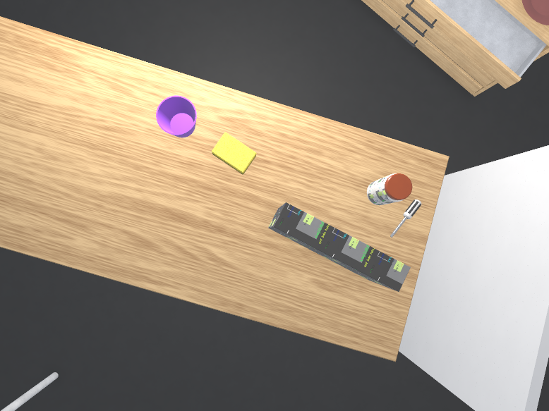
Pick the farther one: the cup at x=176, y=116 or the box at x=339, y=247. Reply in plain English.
When the cup at x=176, y=116 and the box at x=339, y=247 are compared by camera distance, the farther is the cup.

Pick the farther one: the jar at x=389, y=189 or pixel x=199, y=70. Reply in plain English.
When the jar at x=389, y=189 and pixel x=199, y=70 are compared by camera distance, the farther is pixel x=199, y=70.

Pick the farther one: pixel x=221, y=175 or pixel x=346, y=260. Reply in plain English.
When pixel x=221, y=175 and pixel x=346, y=260 are compared by camera distance, the farther is pixel x=221, y=175.

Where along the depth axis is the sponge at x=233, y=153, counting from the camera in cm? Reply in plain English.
The sponge at x=233, y=153 sits 93.9 centimeters from the camera.

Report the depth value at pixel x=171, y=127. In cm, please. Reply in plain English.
Pixel x=171, y=127 appears at a camera distance of 96.0 centimeters.

